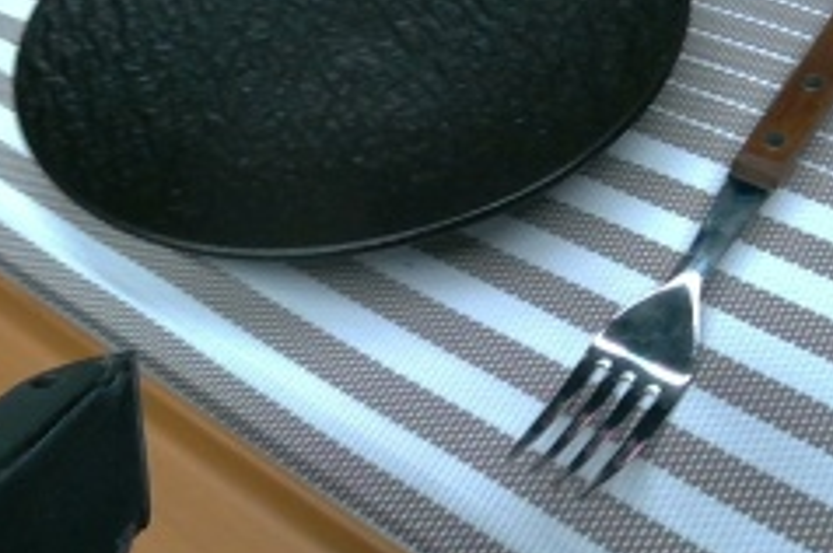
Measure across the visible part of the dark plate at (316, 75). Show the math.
Actual size ≈ 19.3 cm
Opposite edges: (15, 78), (663, 78)
Size in pixels = 663 - 15 = 648 px
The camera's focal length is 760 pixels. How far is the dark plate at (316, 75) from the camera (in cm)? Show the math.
Depth = focal length × actual size / size in pixels = 760 × 19.3 / 648 = 22.6 cm
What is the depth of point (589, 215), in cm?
20.9
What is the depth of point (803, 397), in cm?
17.4
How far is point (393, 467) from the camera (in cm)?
17.6
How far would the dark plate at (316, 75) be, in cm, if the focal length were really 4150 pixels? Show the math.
Depth = focal length × actual size / size in pixels = 4150 × 19.3 / 648 = 123.6 cm
